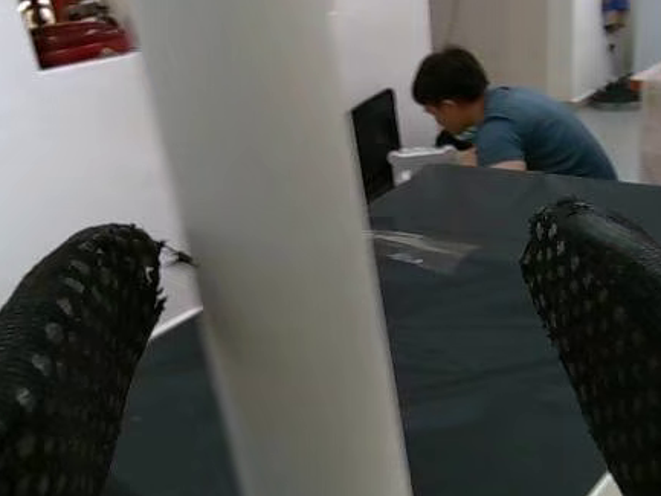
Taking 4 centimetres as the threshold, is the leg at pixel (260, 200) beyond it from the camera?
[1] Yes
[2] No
1
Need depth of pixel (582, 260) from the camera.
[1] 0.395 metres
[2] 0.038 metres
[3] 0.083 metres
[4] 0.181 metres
3
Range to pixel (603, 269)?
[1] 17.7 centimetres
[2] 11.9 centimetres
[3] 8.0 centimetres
3
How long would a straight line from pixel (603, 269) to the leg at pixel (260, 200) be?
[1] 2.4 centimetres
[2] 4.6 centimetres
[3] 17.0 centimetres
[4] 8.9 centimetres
2
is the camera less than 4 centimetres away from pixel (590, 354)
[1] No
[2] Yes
1
